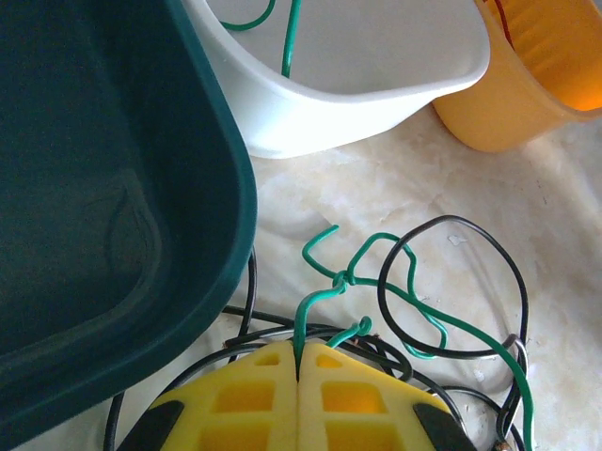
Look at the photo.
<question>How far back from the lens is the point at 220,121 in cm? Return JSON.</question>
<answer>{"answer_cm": 10}</answer>
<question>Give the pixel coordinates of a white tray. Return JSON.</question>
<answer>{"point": [376, 94]}</answer>
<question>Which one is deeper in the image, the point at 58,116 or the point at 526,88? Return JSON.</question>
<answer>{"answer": "point at 526,88"}</answer>
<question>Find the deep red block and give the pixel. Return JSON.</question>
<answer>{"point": null}</answer>
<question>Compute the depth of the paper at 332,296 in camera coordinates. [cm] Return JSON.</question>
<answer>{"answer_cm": null}</answer>
